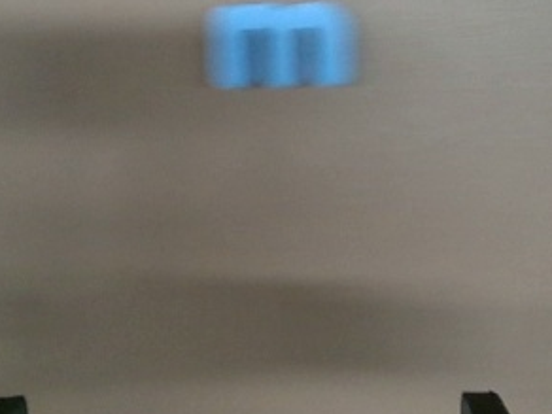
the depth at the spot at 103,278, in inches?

9.1 in

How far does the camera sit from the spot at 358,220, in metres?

0.224 m

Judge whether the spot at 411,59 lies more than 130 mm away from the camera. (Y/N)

Y

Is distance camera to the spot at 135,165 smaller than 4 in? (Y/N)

N

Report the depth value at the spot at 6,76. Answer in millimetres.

215 mm

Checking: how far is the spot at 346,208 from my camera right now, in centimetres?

22.3 cm

